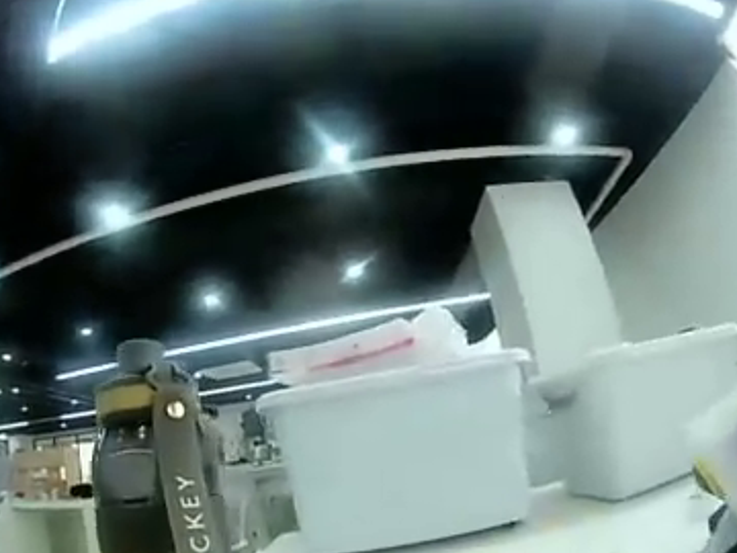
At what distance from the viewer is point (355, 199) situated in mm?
3576

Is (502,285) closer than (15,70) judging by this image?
No

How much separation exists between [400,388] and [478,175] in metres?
3.18

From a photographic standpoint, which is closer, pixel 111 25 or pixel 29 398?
pixel 111 25

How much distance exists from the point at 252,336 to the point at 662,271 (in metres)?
4.45

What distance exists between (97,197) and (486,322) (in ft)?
15.47

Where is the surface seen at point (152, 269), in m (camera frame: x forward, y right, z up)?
(3.817, -2.062, 0.141)

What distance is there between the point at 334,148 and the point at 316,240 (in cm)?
123.9

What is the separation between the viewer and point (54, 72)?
1802mm

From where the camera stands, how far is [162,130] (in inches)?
98.05

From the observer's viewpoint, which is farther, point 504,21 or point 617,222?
point 617,222

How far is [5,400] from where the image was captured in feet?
13.65

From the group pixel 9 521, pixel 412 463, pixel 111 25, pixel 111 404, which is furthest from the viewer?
pixel 9 521

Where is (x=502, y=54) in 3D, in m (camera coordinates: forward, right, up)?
(2.355, 0.847, 1.417)

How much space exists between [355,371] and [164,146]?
2.58 metres

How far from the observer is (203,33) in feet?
6.46

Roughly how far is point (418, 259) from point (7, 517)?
4526 millimetres

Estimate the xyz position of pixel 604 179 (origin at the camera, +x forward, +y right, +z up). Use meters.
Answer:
(3.581, 2.215, 1.016)

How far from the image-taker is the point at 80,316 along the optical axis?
13.434ft

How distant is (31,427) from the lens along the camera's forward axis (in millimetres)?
4223

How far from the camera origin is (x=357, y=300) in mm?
5152

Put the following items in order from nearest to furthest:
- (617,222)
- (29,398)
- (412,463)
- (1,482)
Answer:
(412,463) → (1,482) → (617,222) → (29,398)

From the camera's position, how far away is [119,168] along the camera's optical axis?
2653mm
